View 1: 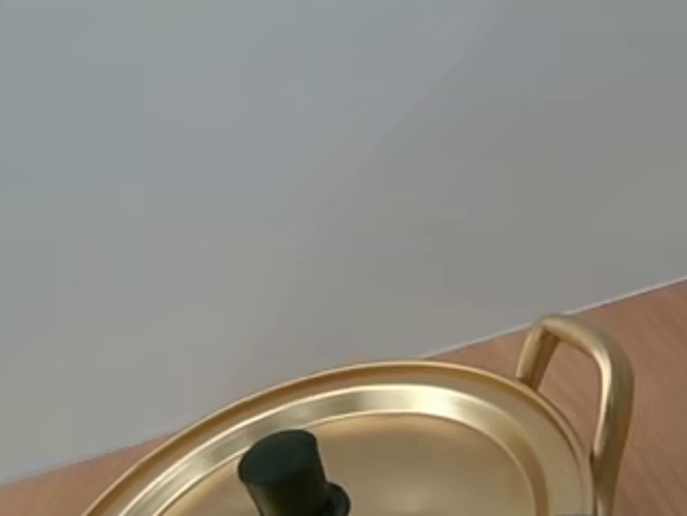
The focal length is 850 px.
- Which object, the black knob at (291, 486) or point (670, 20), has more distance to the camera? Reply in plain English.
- Checking the black knob at (291, 486) against point (670, 20), the farther from the camera turns out to be point (670, 20).
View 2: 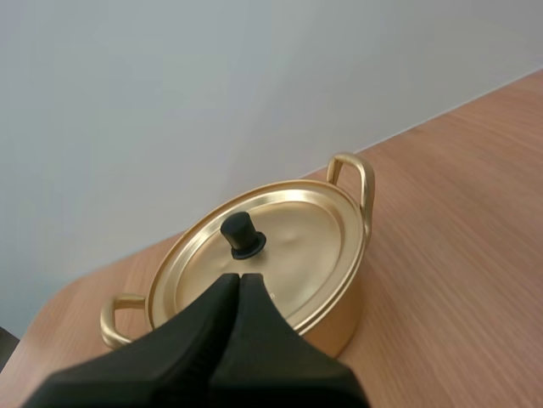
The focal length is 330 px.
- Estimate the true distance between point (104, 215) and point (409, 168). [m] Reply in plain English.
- The vector from point (104, 215) to point (409, 168) has a length of 0.381 metres.
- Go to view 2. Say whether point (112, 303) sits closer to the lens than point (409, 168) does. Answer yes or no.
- Yes
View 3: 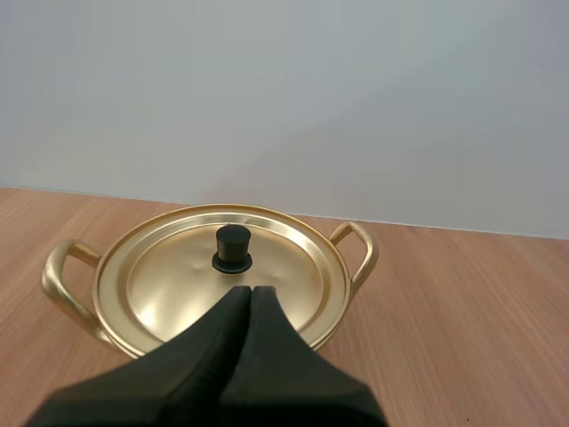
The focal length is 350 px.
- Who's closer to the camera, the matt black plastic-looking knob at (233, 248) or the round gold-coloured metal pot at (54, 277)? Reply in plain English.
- Of the matt black plastic-looking knob at (233, 248) and the round gold-coloured metal pot at (54, 277), the lower depth value goes to the round gold-coloured metal pot.
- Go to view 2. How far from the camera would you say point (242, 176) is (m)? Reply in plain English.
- Point (242, 176) lies at roughly 0.430 metres from the camera.
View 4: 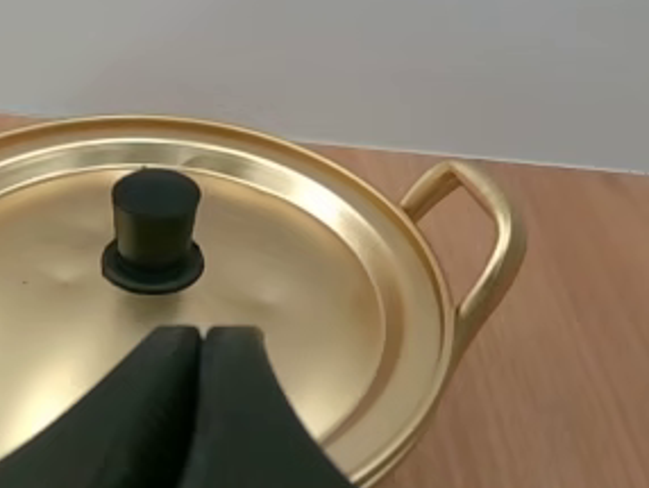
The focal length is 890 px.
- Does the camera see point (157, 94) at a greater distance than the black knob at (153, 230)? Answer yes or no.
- Yes
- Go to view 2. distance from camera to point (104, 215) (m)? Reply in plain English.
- Looking through the camera, point (104, 215) is about 0.430 metres away.
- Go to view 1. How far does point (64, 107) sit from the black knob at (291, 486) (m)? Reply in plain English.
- A string stretched from the black knob at (291, 486) to point (64, 107) would measure 0.233 metres.
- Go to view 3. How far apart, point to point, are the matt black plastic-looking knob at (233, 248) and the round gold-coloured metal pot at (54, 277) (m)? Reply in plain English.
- The actual distance between the matt black plastic-looking knob at (233, 248) and the round gold-coloured metal pot at (54, 277) is close to 0.099 metres.
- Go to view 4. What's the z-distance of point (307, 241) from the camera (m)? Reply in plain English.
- The image puts point (307, 241) at a depth of 0.271 metres.
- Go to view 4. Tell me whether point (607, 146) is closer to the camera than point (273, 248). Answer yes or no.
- No
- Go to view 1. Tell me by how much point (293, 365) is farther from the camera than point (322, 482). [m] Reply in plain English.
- Subtracting the depth of point (322, 482) from that of point (293, 365) gives 0.213 metres.
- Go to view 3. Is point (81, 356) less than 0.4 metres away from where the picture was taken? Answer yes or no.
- Yes
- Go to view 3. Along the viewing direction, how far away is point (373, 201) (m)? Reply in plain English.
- Measured from the camera, point (373, 201) is 0.443 metres away.
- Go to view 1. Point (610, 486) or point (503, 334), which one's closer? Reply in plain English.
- Comparing how far point (503, 334) and point (610, 486) are from the camera, the nearer is point (610, 486).
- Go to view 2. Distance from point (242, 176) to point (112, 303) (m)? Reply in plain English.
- The distance from point (112, 303) to point (242, 176) is 0.239 metres.
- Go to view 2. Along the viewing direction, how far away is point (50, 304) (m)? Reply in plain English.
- From the lens, point (50, 304) is about 0.448 metres away.
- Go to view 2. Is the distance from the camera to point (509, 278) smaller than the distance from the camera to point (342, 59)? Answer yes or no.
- Yes
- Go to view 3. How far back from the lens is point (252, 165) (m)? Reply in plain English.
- The range from the camera to point (252, 165) is 0.415 metres.
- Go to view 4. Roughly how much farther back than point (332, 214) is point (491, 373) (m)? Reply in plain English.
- Seen from the camera, point (491, 373) lies further off than point (332, 214) by about 0.049 metres.
